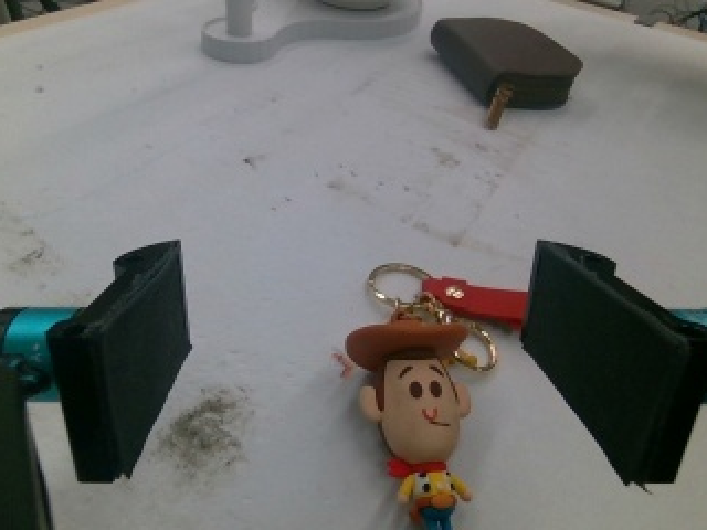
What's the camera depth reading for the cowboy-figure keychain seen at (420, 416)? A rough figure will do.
146 millimetres
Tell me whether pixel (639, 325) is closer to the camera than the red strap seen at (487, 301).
Yep
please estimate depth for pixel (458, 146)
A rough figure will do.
304 millimetres
